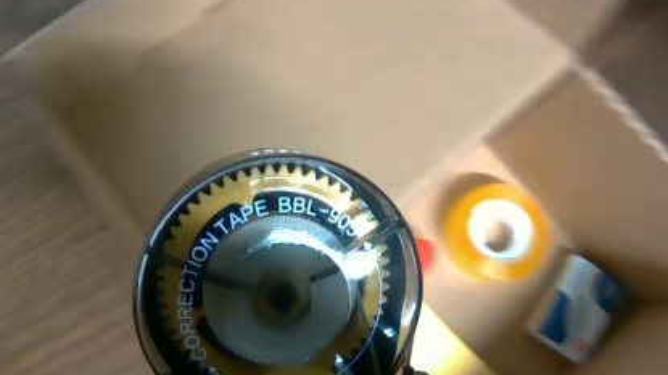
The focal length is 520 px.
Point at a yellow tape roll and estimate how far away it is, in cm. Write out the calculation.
Position in the image: (499, 240)
Edge pixels: (445, 231), (552, 231)
Span in the image = 552 - 445 = 107 px
True span ≈ 6.1 cm
Depth = focal length · true span / span in the image = 520 · 6.1 / 107 = 29.6 cm
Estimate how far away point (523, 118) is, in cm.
27.7
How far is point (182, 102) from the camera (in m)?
0.23
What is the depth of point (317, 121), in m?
0.22
